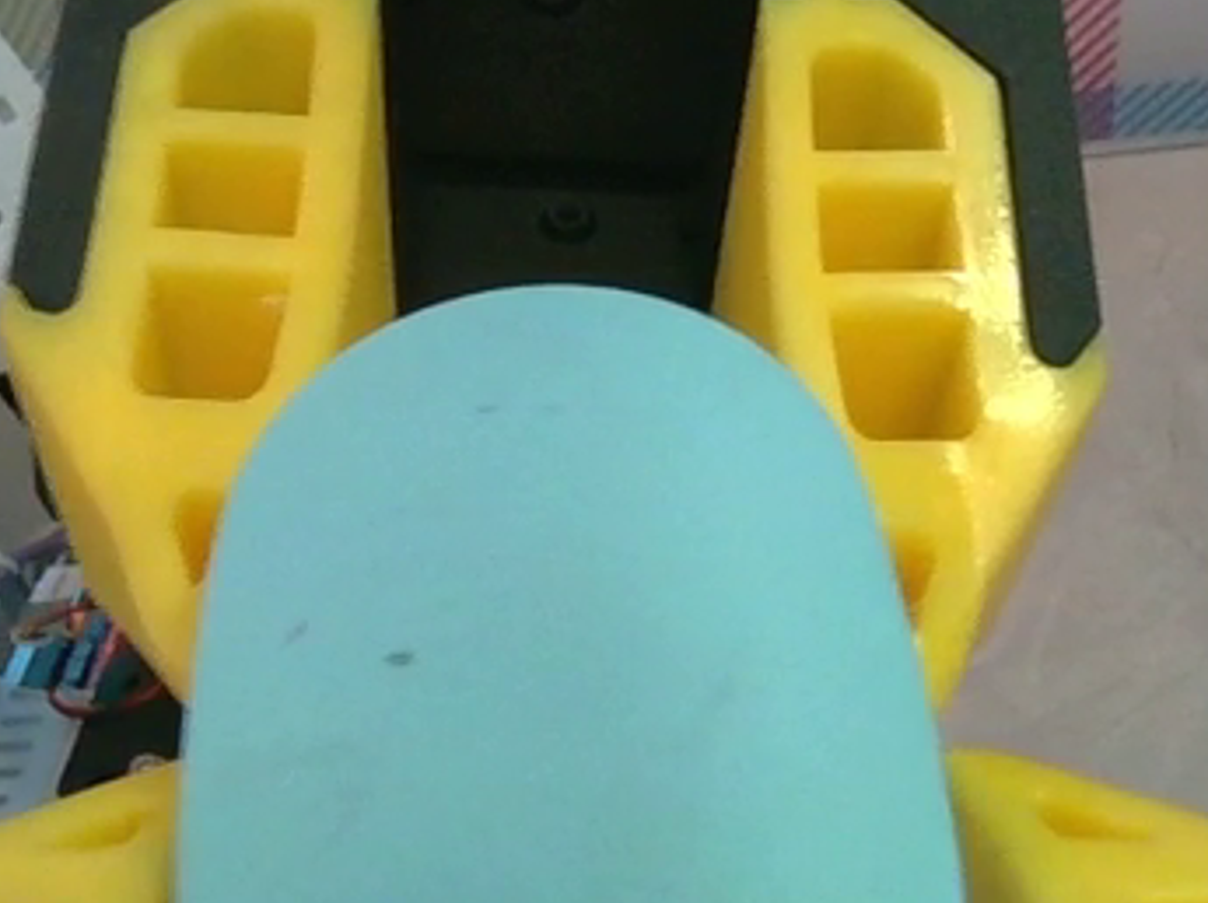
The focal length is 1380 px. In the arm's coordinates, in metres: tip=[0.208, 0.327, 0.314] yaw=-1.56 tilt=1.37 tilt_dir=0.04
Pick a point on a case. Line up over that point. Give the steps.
Case: pixel (572, 729)
Going straight down, the gripper lands at: (594, 831)
Error right in the picture ≈ 0.003 m
Error up in the picture ≈ -0.010 m (measured in the arm's xy plane; from this camera angle, the point appears above the landing spot)
Picture right, in the arm's axes = (cos(yaw), sin(yaw)) = (cos(-1.56), sin(-1.56)) = (0.011, -1.000)
Picture up, in the arm's axes = (-sin(yaw), cos(yaw)) = (1.000, 0.011)
Move = error right * picture right + error up * picture up = 0.003 * (0.011, -1.000) + (-0.010) * (1.000, 0.011) = (-0.010, -0.003) m
Target = tip + move = (0.208, 0.327) + (-0.010, -0.003) = (0.198, 0.324) m
Distance to move = sqrt((-0.010)^2 + (-0.003)^2) = 0.010 m
Lined up before the move (within 0.02 m)? 0.010 < 0.02, so yes
